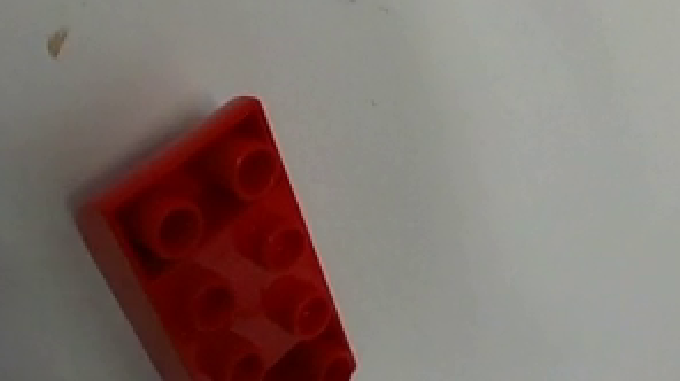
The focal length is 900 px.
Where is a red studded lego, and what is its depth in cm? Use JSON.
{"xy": [198, 237], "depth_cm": 13.7}
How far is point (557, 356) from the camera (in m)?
0.253
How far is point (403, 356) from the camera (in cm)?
21.3
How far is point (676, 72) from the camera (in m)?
0.236
